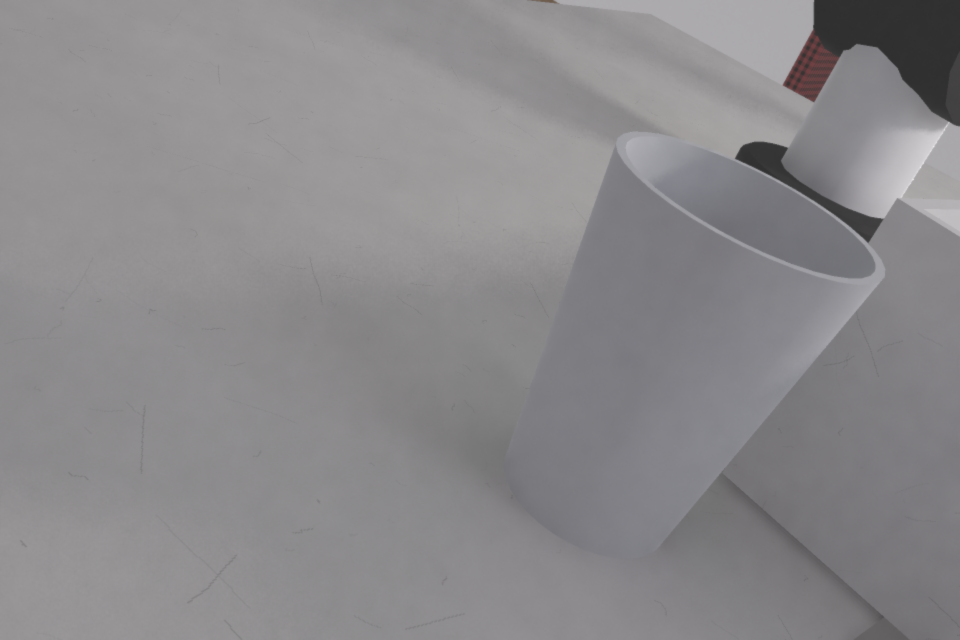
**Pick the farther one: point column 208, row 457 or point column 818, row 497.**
point column 818, row 497

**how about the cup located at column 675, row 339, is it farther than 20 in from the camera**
no

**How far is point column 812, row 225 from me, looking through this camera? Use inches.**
13.0

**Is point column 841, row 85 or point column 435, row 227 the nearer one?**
point column 435, row 227

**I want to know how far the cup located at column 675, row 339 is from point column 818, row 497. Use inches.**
4.9

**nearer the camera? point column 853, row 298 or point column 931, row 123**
point column 853, row 298

